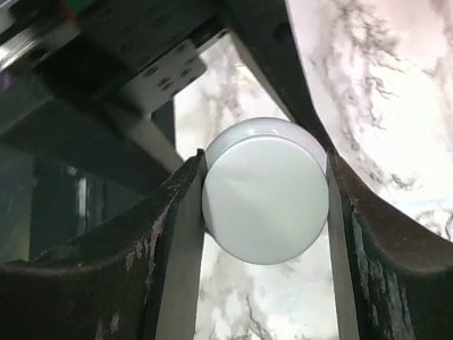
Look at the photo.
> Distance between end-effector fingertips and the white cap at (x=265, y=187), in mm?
17
